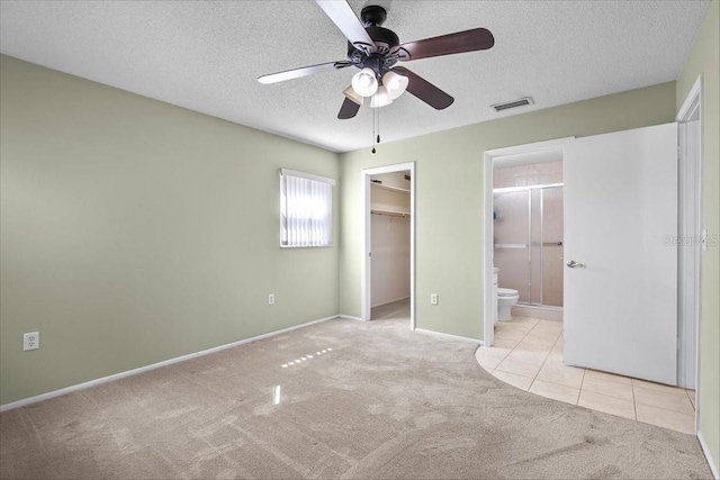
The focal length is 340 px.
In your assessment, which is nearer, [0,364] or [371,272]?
[0,364]

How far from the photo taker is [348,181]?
496 cm

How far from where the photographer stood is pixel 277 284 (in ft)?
13.8

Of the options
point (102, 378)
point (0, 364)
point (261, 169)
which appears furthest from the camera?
point (261, 169)

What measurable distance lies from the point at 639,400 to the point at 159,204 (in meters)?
4.17

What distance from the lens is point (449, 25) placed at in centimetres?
202

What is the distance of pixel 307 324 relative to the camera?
4.56 metres

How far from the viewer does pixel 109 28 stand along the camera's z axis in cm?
205

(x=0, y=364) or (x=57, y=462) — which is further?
(x=0, y=364)

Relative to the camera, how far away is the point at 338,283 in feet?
16.6

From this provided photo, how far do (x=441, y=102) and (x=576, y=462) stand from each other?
2.18 metres

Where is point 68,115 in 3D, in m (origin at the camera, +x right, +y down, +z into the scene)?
(-2.22, -0.95, 2.59)

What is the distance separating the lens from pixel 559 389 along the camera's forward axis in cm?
262

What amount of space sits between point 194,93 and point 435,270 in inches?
122

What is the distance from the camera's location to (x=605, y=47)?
2.27 m

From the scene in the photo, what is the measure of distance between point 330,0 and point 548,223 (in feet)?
16.5

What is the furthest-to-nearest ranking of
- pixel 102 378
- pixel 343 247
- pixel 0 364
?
pixel 343 247, pixel 102 378, pixel 0 364

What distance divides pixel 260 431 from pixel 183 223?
2.13 meters

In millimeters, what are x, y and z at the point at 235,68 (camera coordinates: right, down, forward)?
(-925, -1281, 2535)

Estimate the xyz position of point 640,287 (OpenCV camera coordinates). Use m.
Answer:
(2.29, 0.38, 2.77)

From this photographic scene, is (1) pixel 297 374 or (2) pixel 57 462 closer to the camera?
(2) pixel 57 462

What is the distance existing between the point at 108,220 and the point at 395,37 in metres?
2.63

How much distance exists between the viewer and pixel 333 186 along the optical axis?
4949 mm
